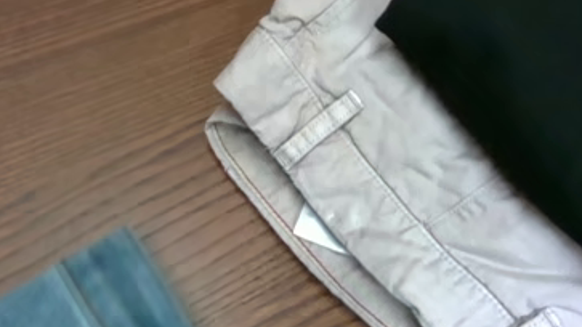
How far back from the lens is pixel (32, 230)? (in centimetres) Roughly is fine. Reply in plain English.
Pixel (32, 230) lies at roughly 28 centimeters from the camera.
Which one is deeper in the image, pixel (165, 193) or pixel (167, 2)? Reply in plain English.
As for pixel (167, 2) and pixel (165, 193), the farther away is pixel (167, 2).
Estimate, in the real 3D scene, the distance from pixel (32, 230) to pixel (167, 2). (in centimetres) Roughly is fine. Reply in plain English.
The distance from pixel (32, 230) to pixel (167, 2) is 18 centimeters.
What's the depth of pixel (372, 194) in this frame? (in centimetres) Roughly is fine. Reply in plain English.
Seen from the camera, pixel (372, 194) lies at a depth of 28 centimeters.
